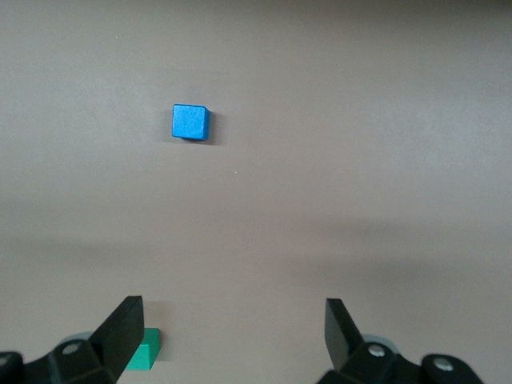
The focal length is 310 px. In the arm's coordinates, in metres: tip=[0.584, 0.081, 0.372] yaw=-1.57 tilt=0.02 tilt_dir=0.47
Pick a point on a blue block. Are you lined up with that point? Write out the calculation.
Blue block: at (190, 119)
Where the gripper would land: (251, 207)
Error right in the picture ≈ -0.090 m
Error up in the picture ≈ 0.142 m
Picture right, in the arm's axes = (cos(yaw), sin(yaw)) = (cos(-1.57), sin(-1.57)) = (0.001, -1.000)
Picture up, in the arm's axes = (-sin(yaw), cos(yaw)) = (1.000, 0.001)
Move = error right · picture right + error up · picture up = -0.090 · (0.001, -1.000) + 0.142 · (1.000, 0.001) = (0.142, 0.090) m
Target = tip + move = (0.584, 0.081) + (0.142, 0.090) = (0.726, 0.171) m
Length of the move = √(0.142² + 0.090²) = 0.168 m
Lined up (within 0.02 m)? 0.168 ≥ 0.02, so no
